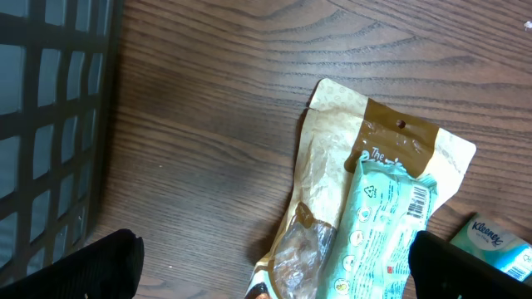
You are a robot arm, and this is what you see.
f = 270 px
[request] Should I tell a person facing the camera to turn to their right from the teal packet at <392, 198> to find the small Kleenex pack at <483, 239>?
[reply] no
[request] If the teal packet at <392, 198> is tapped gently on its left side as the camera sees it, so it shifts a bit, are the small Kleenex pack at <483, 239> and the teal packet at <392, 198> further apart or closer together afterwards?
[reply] closer together
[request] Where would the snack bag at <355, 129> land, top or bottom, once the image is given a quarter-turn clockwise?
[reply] bottom
